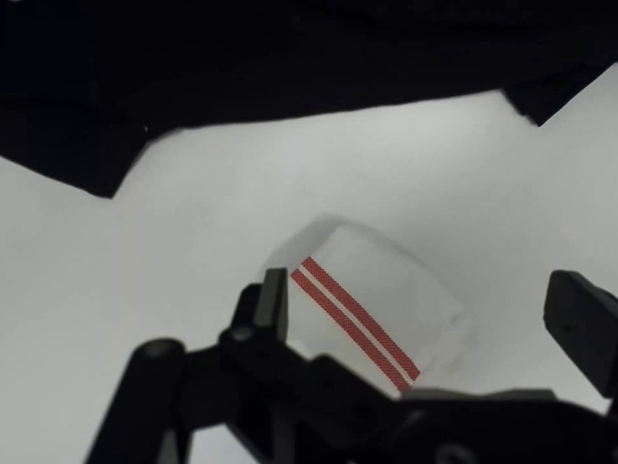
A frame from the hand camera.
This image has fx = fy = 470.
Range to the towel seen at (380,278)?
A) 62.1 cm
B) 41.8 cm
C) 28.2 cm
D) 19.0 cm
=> B
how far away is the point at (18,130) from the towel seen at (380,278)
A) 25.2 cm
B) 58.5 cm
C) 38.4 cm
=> C
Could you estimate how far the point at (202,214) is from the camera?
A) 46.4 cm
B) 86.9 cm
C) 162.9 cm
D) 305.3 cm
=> A
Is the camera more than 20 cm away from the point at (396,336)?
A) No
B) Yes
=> B
